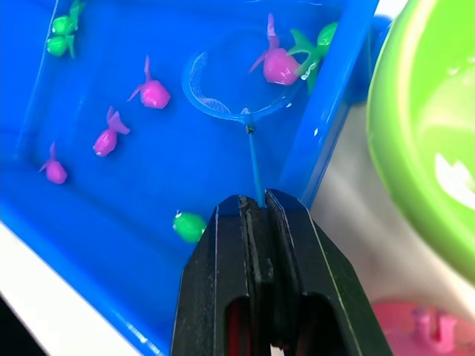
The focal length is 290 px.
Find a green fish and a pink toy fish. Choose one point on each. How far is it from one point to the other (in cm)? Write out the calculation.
Green fish: at (188, 225), depth ≈ 17.6 cm
Pink toy fish: at (106, 142), depth ≈ 21.7 cm
Gap in the image plane ≈ 8.8 cm
Depth gap = 21.7 - 17.6 = 4.1 cm
Total distance = sqrt(gap in the image plane^2 + depth gap^2) = sqrt(8.8^2 + 4.1^2) = 9.7 cm
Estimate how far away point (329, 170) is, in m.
0.165
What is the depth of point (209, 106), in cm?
17.7
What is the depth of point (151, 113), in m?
0.213
